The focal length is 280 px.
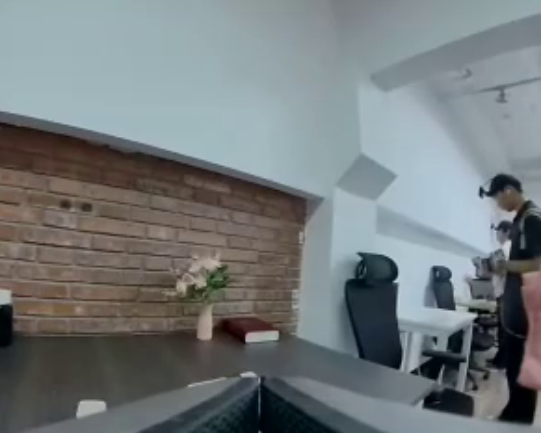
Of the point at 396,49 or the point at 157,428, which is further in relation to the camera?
the point at 396,49

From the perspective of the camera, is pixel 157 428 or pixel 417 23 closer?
pixel 157 428

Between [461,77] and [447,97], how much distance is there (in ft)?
1.355

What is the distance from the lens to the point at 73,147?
2.751 feet

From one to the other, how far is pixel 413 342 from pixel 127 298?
97.49 inches

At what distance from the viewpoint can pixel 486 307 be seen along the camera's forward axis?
10.721 feet

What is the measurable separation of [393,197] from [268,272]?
1.175 meters

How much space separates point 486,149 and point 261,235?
4579 millimetres

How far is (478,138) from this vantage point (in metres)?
3.674

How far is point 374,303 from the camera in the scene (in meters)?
1.350

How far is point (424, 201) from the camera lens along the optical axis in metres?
2.388

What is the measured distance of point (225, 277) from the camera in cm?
104.4

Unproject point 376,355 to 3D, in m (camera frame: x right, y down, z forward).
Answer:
(0.522, 0.672, 1.225)

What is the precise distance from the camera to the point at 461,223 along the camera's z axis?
3184mm

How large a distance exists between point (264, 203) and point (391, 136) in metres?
0.860

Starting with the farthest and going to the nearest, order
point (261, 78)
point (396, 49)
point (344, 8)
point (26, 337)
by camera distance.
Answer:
point (344, 8) → point (396, 49) → point (261, 78) → point (26, 337)

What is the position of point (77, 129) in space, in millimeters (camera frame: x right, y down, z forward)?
(-599, -283, 750)

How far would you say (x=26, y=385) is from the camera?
0.409 metres

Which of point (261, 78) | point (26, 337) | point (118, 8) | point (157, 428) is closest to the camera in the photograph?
point (157, 428)

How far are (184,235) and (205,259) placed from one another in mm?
215

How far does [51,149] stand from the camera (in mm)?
788

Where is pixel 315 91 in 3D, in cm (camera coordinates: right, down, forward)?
(24.6, -68.1, 146.3)
